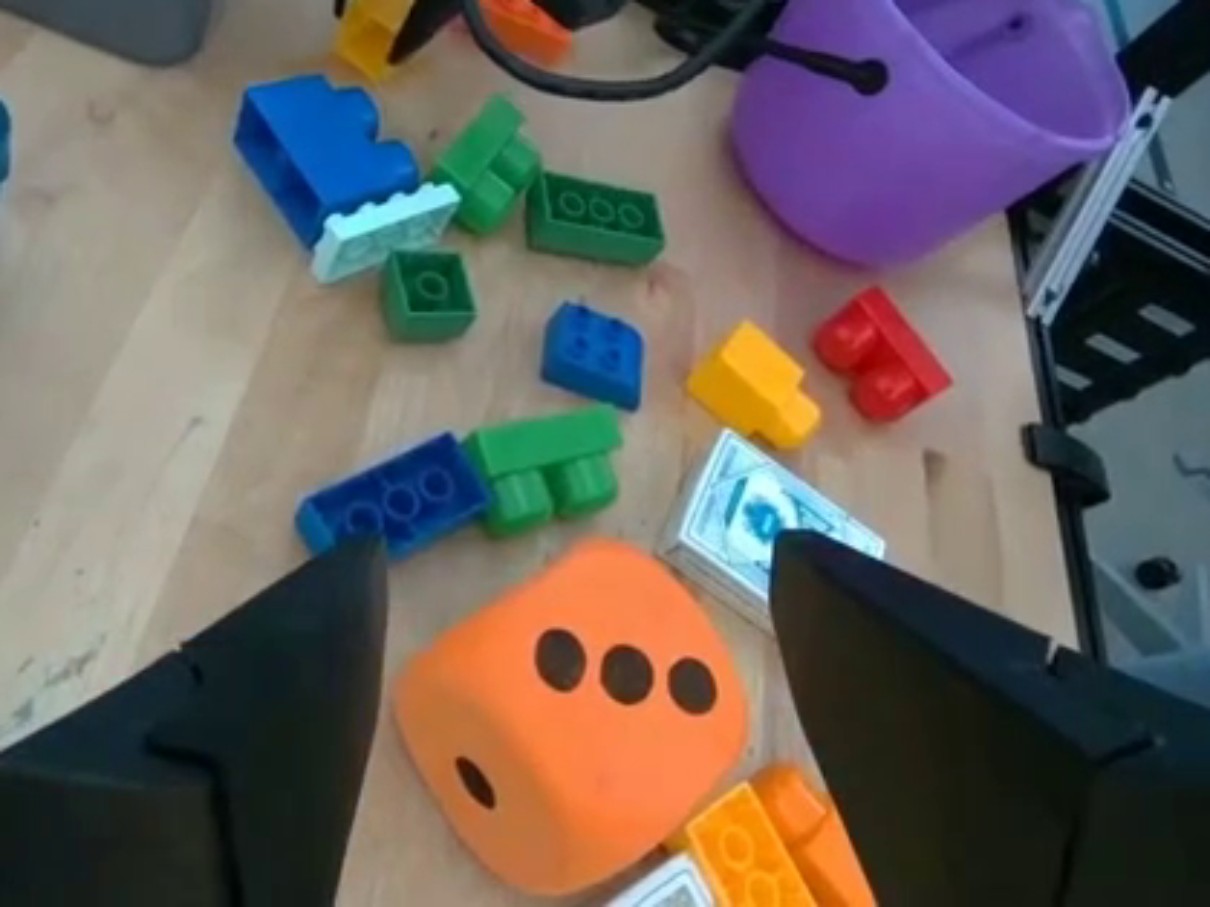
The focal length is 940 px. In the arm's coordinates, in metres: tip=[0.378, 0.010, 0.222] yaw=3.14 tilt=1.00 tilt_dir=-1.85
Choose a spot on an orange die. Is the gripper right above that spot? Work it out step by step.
Orange die: pixel (564, 709)
Spot straight below the gripper: (231, 844)
Error right in the picture: about 0.073 m
Error up in the picture: about 0.028 m
Picture right, in the arm's axes = (cos(yaw), sin(yaw)) = (cos(3.14), sin(3.14)) = (-1.000, 0.002)
Picture up, in the arm's axes = (-sin(yaw), cos(yaw)) = (-0.002, -1.000)
Move = error right * picture right + error up * picture up = 0.073 * (-1.000, 0.002) + 0.028 * (-0.002, -1.000) = (-0.073, -0.028) m
Goal = tip + move = (0.378, 0.010) + (-0.073, -0.028) = (0.305, -0.018) m
Distance to move = sqrt((-0.073)^2 + (-0.028)^2) = 0.078 m
Lined up (within 0.02 m)? 0.078 >= 0.02, so no
